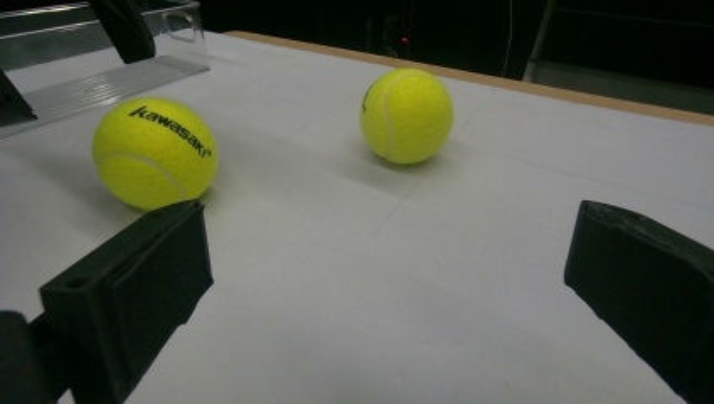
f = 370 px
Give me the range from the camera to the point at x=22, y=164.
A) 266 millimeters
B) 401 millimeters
A)
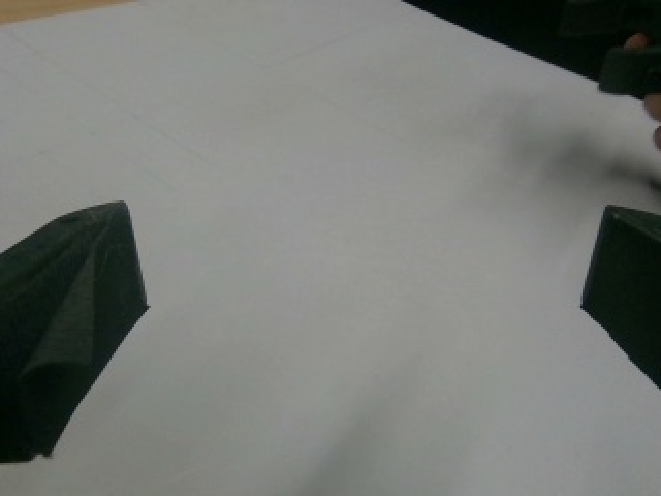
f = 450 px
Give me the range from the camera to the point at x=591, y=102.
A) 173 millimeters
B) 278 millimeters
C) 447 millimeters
C)
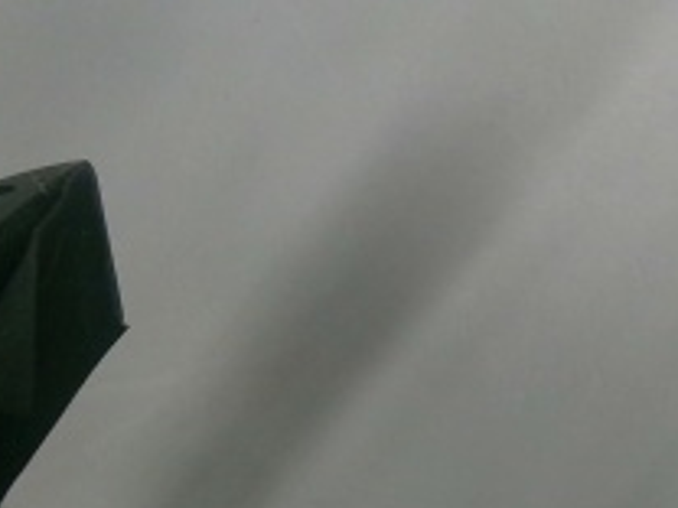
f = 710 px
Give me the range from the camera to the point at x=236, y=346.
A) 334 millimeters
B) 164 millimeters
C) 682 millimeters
B)
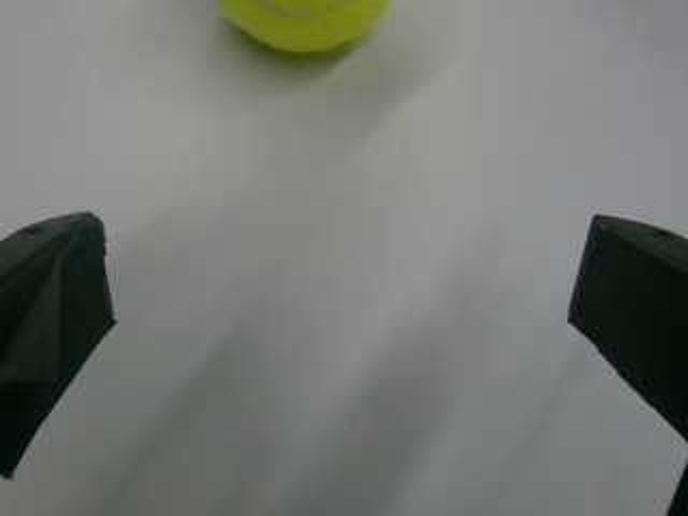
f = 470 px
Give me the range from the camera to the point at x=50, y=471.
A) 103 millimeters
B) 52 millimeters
A)
